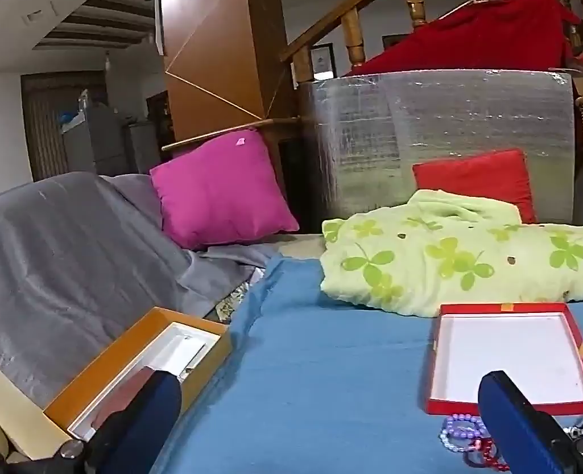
From the camera's viewpoint, the closer of the spot at [149, 343] and the spot at [175, 221] is the spot at [149, 343].
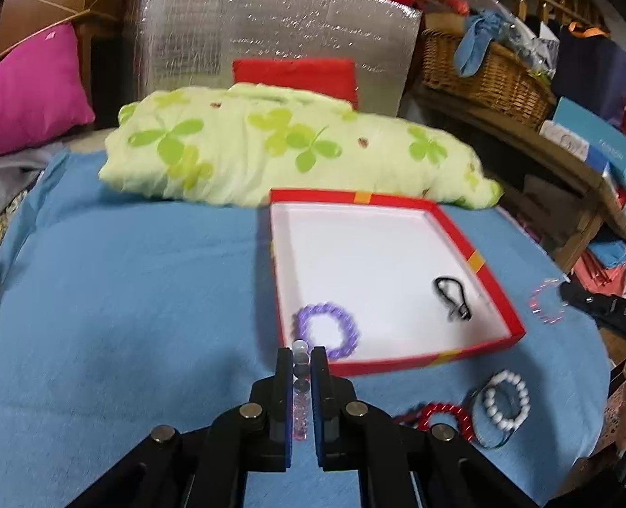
From the camera's viewpoint, the closer of the spot at [402, 350] and the spot at [377, 263] is the spot at [402, 350].
